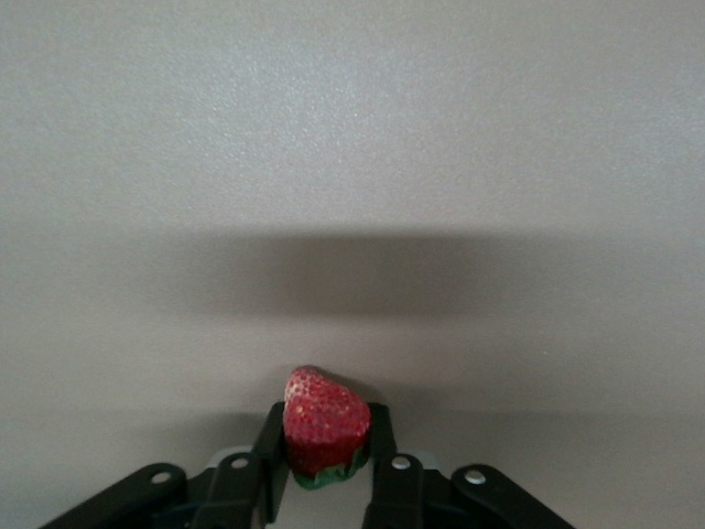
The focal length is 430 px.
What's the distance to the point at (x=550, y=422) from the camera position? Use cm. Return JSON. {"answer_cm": 15.4}
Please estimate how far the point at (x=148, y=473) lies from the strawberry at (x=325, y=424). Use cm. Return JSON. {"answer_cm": 5.0}
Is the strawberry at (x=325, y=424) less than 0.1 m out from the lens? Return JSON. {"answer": false}
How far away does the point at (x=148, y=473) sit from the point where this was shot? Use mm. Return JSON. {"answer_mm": 108}
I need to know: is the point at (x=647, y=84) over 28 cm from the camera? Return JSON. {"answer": false}
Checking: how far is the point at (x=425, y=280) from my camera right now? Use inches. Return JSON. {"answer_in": 5.7}
